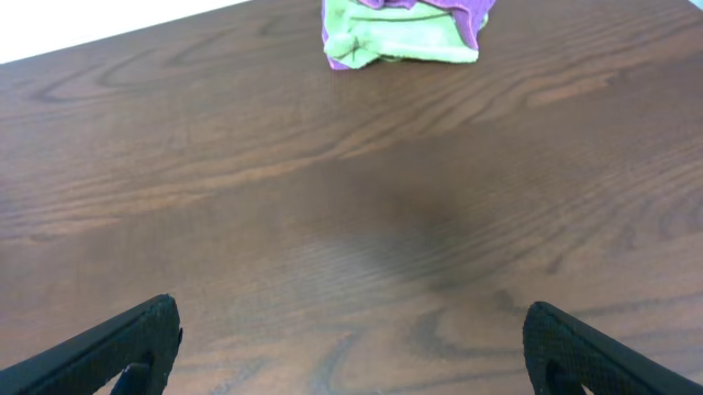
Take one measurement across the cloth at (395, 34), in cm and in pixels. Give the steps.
Actual size ≈ 16.3 cm
Opposite edges: (323, 34), (458, 34)
Size in the image = 458 - 323 = 135 px
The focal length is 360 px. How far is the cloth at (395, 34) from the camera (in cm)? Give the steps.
Distance from the camera = focal length × actual size / size in the image = 360 × 16.3 / 135 = 43.5 cm
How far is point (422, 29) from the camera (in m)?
0.412
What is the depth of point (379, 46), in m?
0.420
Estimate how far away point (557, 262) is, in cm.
31.5
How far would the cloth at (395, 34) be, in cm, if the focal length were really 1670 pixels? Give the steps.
Distance from the camera = focal length × actual size / size in the image = 1670 × 16.3 / 135 = 201.6 cm
